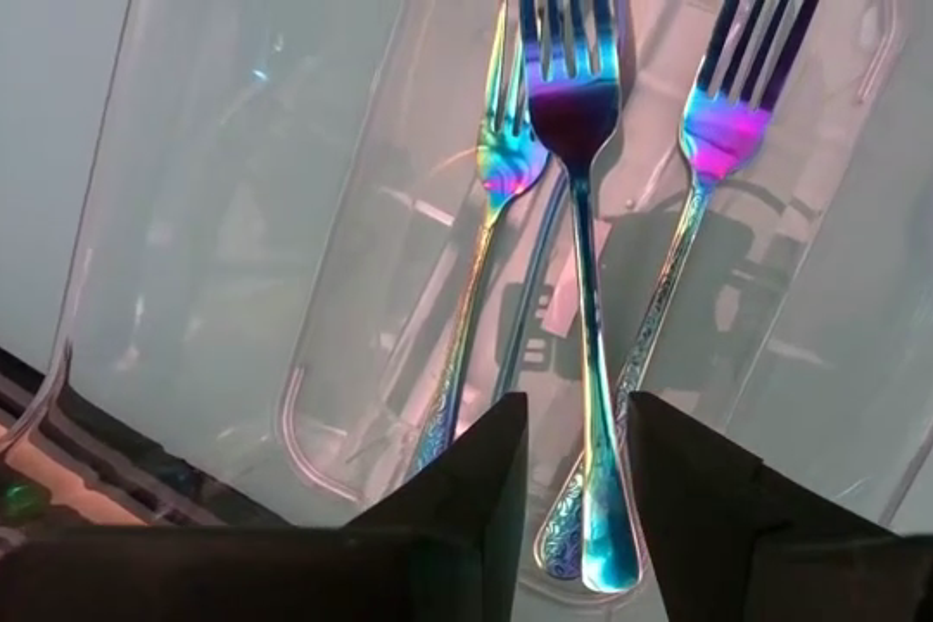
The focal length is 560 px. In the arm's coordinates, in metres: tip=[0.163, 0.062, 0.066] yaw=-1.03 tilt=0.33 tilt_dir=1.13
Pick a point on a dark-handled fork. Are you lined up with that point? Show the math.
Dark-handled fork: pixel (574, 88)
Spot straight below the gripper: (596, 363)
Offset right in the image ~ -0.006 m
Offset up in the image ~ 0.081 m
Image right, in the arm's axes = (cos(yaw), sin(yaw)) = (cos(-1.03), sin(-1.03)) = (0.515, -0.857)
Image up, in the arm's axes = (-sin(yaw), cos(yaw)) = (0.857, 0.515)
Move = offset right * image right + offset up * image up = -0.006 * (0.515, -0.857) + 0.081 * (0.857, 0.515) = (0.066, 0.047) m
New position = tip + move = (0.163, 0.062) + (0.066, 0.047) = (0.229, 0.109) m
Length of the move = sqrt(0.066**2 + 0.047**2) = 0.081 m
Lined up (within 0.02 m)? 0.081 >= 0.02, so no
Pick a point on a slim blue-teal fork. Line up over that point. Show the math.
Slim blue-teal fork: pixel (754, 45)
Spot straight below the gripper: (596, 363)
Offset right in the image ~ 0.045 m
Offset up in the image ~ 0.094 m
Image right, in the arm's axes = (cos(yaw), sin(yaw)) = (cos(-1.03), sin(-1.03)) = (0.515, -0.857)
Image up, in the arm's axes = (-sin(yaw), cos(yaw)) = (0.857, 0.515)
Move = offset right * image right + offset up * image up = 0.045 * (0.515, -0.857) + 0.094 * (0.857, 0.515) = (0.104, 0.010) m
New position = tip + move = (0.163, 0.062) + (0.104, 0.010) = (0.267, 0.072) m
Length of the move = sqrt(0.104**2 + 0.010**2) = 0.104 m
Lined up already (within 0.02 m)? 0.104 >= 0.02, so no
